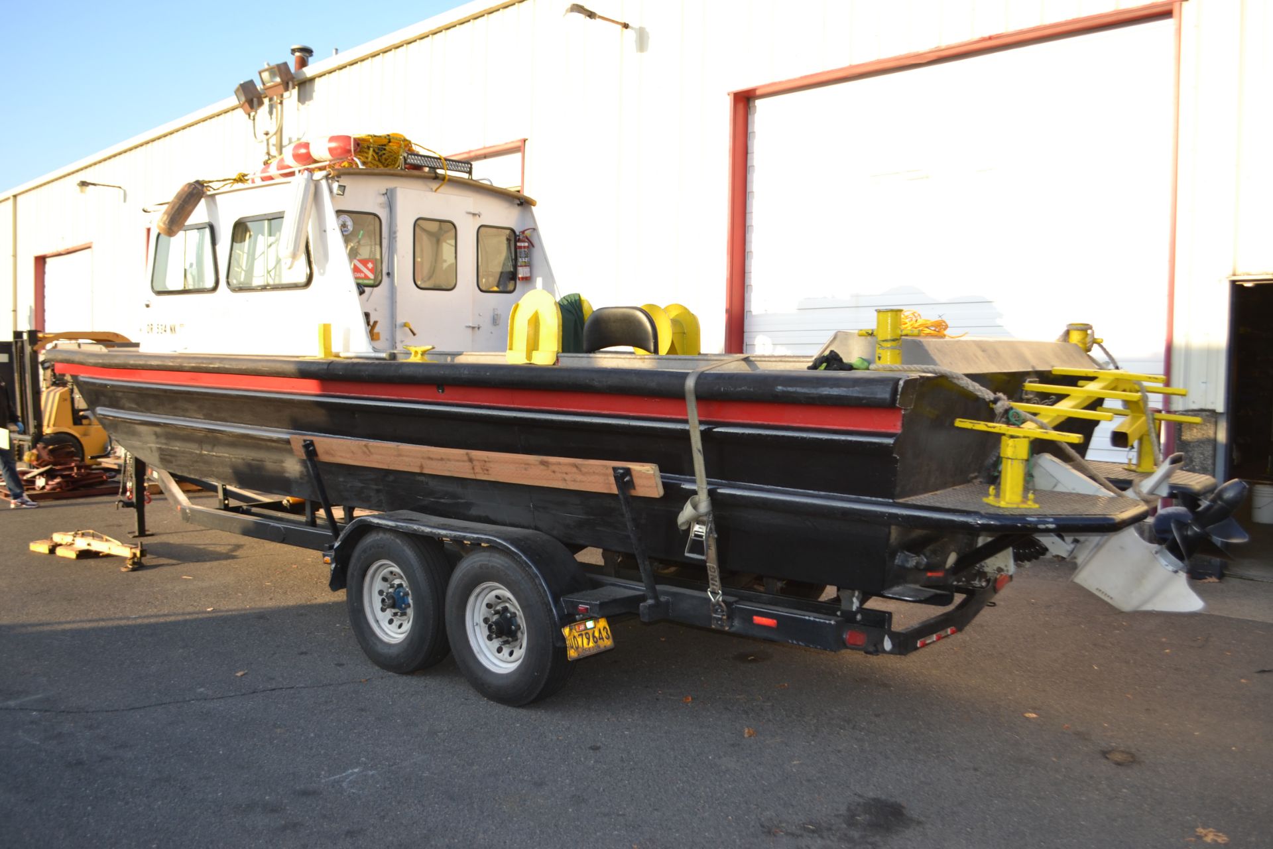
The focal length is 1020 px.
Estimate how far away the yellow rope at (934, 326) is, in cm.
508.6
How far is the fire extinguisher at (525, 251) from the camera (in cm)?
690.6
